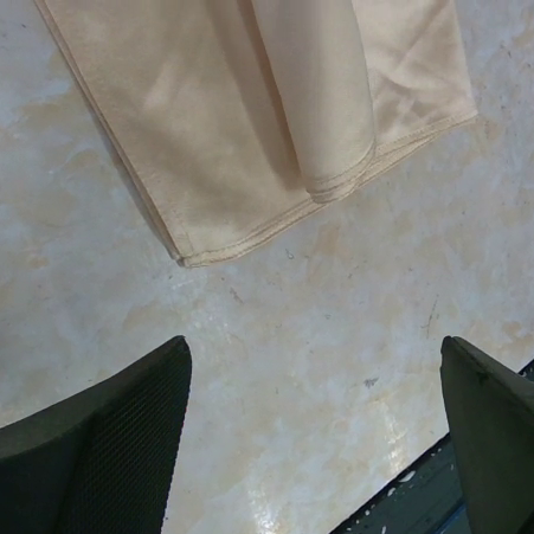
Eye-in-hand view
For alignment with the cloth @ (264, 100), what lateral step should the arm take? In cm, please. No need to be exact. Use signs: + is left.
3

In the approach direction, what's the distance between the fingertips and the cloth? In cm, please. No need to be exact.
16

